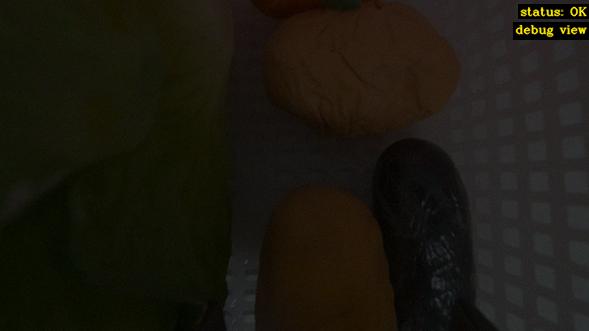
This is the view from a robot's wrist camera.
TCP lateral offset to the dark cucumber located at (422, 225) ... 3.6 cm right.
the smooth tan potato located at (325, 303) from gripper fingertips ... 1.0 cm.
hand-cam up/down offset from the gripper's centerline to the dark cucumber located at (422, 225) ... 0.3 cm up.
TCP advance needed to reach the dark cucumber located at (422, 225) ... 3.7 cm.
